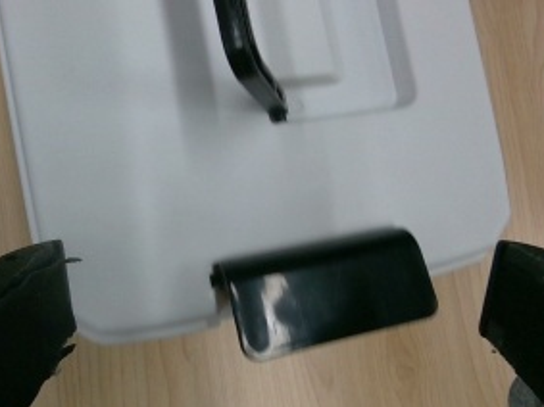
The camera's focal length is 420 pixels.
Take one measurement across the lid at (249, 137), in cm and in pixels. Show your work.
True size: about 17.5 cm
Endpoints: (23, 178), (488, 94)
Apparent size = sqrt((488 - 23)^2 + (178 - 94)^2) = 473 px
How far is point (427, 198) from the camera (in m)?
0.154
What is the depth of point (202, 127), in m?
0.142
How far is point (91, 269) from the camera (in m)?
0.135
